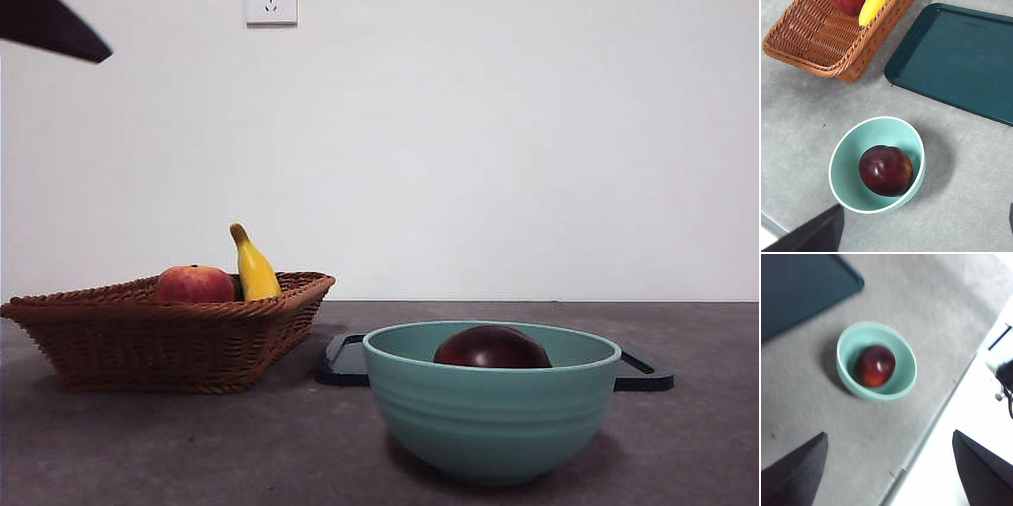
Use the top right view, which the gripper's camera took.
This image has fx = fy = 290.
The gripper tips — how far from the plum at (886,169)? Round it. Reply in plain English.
21 cm from the fingertips.

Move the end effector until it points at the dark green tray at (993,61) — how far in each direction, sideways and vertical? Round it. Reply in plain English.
9 cm to the right and 3 cm up to line up with the dark green tray at (993,61).

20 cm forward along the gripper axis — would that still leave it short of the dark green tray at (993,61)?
yes

